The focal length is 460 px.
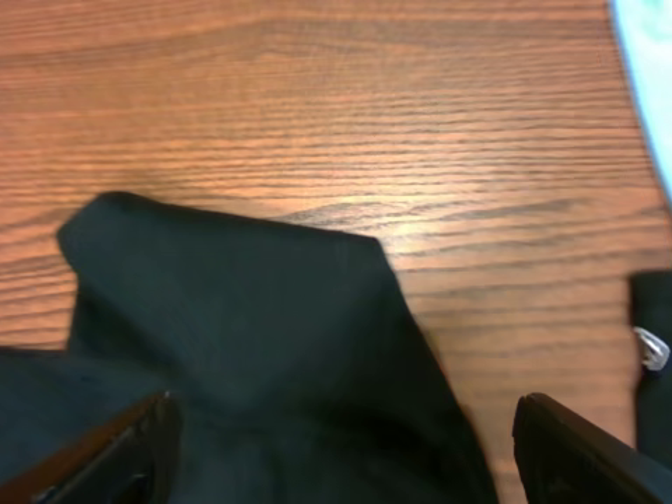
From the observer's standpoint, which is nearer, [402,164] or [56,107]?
[402,164]

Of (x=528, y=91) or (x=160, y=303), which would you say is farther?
(x=160, y=303)

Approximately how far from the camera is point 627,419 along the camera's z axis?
0.664 ft

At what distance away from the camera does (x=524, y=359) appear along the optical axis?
0.694ft

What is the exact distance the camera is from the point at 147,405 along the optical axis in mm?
84

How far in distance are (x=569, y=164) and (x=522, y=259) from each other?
0.165ft

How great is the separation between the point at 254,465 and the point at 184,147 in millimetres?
170

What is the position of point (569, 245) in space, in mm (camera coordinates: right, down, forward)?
(110, -3, 211)

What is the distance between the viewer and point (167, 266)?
0.243 metres

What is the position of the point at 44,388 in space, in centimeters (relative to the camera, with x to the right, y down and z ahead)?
(-16.1, 7.5, 25.2)

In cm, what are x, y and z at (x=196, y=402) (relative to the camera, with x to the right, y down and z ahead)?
(-7.2, 7.8, 23.7)

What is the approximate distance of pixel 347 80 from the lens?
0.233 m

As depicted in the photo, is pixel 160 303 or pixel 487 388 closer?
pixel 487 388

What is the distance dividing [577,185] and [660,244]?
1.78 inches

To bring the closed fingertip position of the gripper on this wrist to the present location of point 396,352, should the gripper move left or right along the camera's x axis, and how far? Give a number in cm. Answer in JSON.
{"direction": "right", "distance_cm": 2.8}

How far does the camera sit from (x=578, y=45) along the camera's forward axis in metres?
0.214

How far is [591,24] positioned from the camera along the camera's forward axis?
0.214 m

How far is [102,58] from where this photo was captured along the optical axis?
0.846 ft

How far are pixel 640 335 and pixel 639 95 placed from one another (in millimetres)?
110

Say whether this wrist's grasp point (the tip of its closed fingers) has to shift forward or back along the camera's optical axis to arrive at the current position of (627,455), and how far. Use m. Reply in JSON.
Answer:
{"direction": "back", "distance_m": 0.031}

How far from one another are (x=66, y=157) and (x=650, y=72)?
0.304m

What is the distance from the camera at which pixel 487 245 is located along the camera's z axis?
0.712 ft

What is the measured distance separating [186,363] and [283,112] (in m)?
0.140

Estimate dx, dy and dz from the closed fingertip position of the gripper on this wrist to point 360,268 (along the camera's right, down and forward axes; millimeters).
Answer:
(10, -27, 131)

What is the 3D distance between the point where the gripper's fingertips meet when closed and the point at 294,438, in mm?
147
